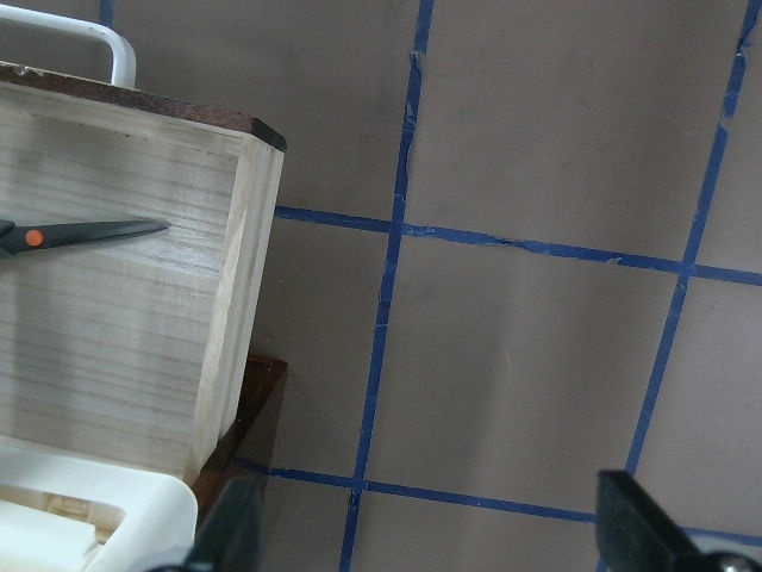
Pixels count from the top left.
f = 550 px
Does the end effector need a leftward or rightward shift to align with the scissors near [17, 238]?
left

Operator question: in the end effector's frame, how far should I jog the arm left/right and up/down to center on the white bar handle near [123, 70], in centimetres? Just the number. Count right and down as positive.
(-15.7, -16.4)

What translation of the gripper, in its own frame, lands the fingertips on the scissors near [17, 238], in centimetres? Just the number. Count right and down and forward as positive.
(-24.4, -7.1, 19.5)

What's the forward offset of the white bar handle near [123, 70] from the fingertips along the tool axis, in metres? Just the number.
0.161

